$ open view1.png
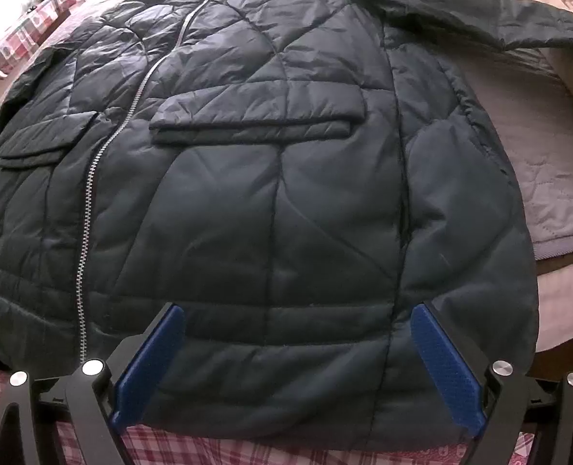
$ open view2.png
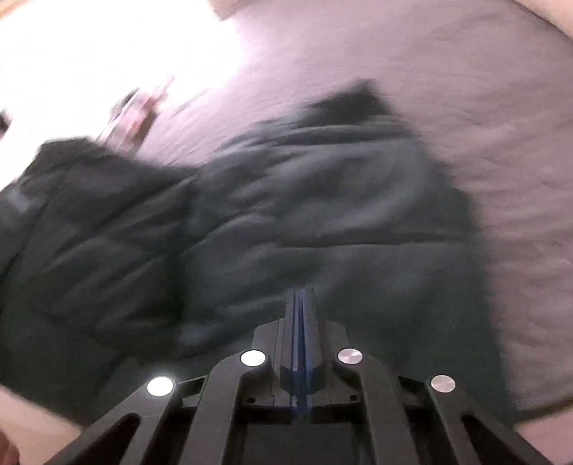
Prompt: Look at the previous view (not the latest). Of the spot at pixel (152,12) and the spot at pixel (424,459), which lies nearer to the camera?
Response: spot at pixel (424,459)

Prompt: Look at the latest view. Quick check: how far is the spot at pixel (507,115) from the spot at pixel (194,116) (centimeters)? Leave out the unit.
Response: 64.6

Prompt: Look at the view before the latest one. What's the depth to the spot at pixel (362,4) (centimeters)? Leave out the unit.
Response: 24.9

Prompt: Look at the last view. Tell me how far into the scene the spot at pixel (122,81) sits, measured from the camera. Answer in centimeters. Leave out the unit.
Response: 213.3

